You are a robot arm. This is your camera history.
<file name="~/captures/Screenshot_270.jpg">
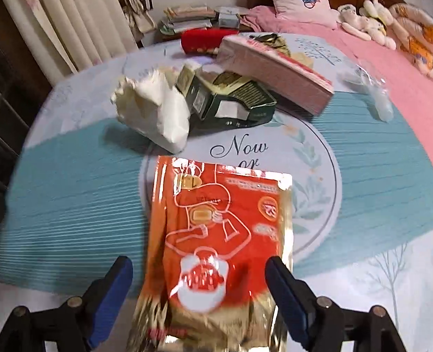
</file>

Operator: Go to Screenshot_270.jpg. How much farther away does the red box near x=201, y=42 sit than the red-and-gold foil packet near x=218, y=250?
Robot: 0.169 metres
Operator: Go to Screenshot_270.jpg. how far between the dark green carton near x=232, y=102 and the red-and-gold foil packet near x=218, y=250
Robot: 0.140 metres
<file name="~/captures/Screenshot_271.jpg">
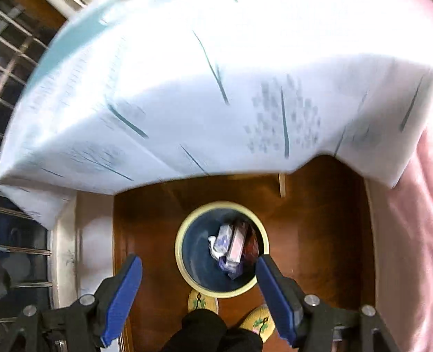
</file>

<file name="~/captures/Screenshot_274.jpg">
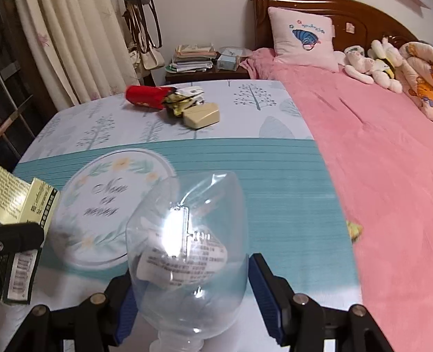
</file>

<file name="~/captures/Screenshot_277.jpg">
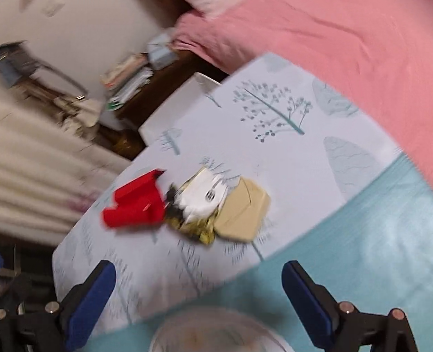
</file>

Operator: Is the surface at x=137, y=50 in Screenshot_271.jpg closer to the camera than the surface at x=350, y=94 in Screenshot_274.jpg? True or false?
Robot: True
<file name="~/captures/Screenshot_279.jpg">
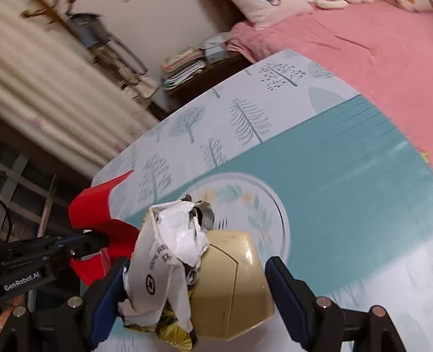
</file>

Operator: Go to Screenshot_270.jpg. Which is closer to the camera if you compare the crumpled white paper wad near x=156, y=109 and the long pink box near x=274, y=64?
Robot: The crumpled white paper wad
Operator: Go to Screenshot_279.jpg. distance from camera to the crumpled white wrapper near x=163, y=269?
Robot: 0.071 metres
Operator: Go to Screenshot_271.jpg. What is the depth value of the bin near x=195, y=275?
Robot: 0.526 metres
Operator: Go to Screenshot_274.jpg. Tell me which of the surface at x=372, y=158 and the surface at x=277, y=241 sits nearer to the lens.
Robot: The surface at x=277, y=241
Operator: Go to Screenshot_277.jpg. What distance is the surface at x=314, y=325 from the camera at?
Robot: 0.068 metres
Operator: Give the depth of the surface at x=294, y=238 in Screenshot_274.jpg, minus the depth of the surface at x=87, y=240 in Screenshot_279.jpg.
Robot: 0.043 metres
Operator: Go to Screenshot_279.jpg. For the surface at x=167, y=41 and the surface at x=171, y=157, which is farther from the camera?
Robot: The surface at x=167, y=41
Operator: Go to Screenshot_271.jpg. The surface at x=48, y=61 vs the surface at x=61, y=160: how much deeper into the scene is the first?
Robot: 0.089 metres
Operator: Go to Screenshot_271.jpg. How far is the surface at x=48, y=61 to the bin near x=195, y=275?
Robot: 0.650 metres
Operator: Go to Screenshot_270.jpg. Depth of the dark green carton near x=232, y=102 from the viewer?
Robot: 0.200 metres
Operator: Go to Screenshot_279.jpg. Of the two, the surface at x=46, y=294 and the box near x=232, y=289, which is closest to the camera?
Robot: The box near x=232, y=289
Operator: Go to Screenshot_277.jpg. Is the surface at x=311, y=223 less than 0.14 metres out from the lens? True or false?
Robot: False
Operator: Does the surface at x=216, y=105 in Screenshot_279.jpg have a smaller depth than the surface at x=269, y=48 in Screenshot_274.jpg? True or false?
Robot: True
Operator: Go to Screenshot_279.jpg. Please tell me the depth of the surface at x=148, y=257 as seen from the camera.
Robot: 0.076 metres
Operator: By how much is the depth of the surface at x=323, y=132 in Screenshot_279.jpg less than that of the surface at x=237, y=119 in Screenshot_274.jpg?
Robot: 0.095 metres
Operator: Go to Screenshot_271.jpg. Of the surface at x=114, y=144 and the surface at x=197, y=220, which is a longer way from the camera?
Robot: The surface at x=197, y=220
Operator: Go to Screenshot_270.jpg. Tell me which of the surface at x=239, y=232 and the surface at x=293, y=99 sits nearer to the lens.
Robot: The surface at x=239, y=232
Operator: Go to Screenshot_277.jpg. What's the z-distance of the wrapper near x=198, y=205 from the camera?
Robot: 0.183 metres
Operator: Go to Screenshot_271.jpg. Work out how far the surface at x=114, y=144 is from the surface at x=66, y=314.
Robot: 0.175 metres
